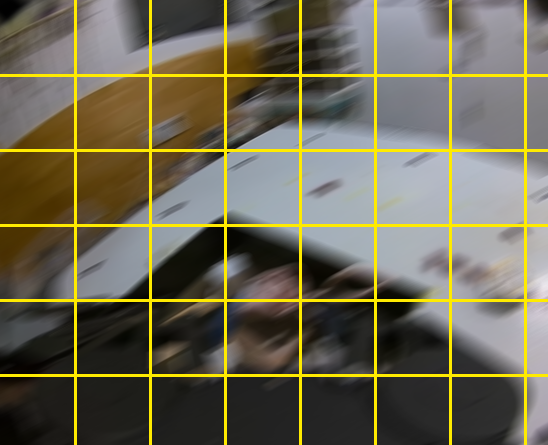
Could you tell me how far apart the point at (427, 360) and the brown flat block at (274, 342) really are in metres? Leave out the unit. 0.147
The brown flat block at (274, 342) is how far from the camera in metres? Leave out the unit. 0.186
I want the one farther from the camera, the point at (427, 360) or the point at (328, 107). point at (328, 107)
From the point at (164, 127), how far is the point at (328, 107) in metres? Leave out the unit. 0.692
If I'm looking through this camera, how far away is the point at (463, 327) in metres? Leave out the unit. 0.168
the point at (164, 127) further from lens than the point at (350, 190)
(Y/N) Y.
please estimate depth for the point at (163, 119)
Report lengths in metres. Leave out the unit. 0.935
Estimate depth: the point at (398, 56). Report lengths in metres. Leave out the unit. 0.766
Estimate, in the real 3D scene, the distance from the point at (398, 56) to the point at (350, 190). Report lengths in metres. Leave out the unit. 0.877
